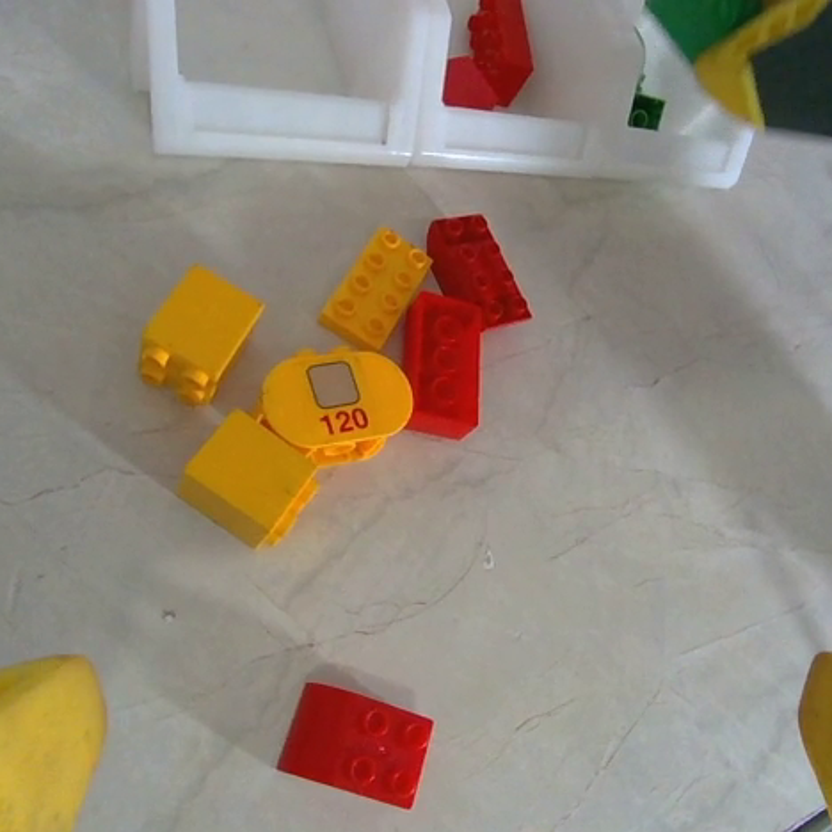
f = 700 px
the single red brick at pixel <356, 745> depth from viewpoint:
25.0cm
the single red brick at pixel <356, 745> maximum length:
5.0cm
